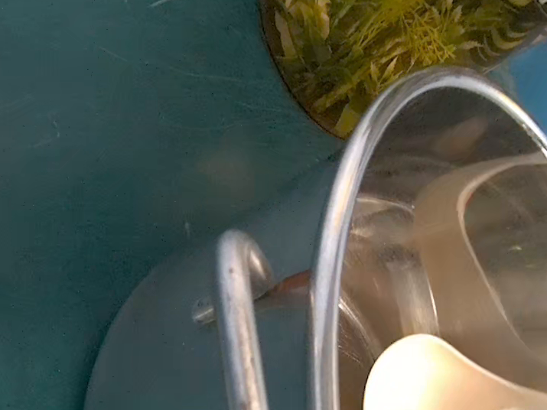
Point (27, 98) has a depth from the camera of 10.4 in.
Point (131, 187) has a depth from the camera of 11.2 in.
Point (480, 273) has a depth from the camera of 11.5 in.
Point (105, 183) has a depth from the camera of 10.8 in.
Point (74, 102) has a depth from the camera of 11.0 in.
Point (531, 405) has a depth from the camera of 10.8 in.
